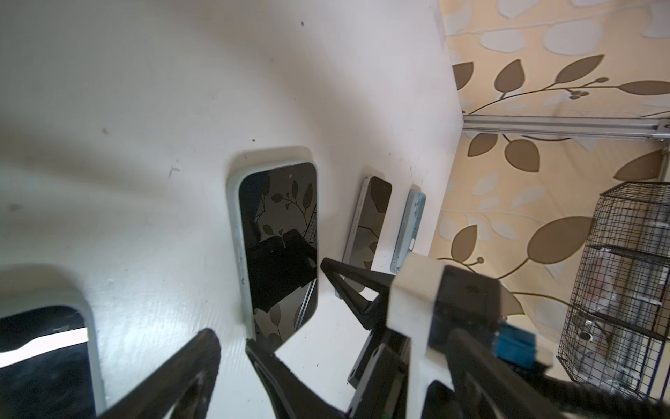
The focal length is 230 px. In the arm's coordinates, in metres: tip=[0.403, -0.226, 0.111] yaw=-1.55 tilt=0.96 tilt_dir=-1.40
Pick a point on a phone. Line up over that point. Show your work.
Phone: pixel (270, 191)
Where the gripper would land: (207, 266)
Offset right in the picture ≈ 0.045 m
Offset up in the picture ≈ 0.037 m
Picture right, in the arm's axes = (cos(yaw), sin(yaw)) = (cos(-1.55), sin(-1.55)) = (0.021, -1.000)
Picture up, in the arm's axes = (-sin(yaw), cos(yaw)) = (1.000, 0.021)
Move = offset right × picture right + offset up × picture up = 0.045 × (0.021, -1.000) + 0.037 × (1.000, 0.021) = (0.038, -0.044) m
New position = tip + move = (0.403, -0.226) + (0.038, -0.044) = (0.441, -0.270) m
Length of the move = √(0.038² + (-0.044)²) = 0.058 m
Lined up before the move (within 0.02 m)? 0.058 ≥ 0.02, so no
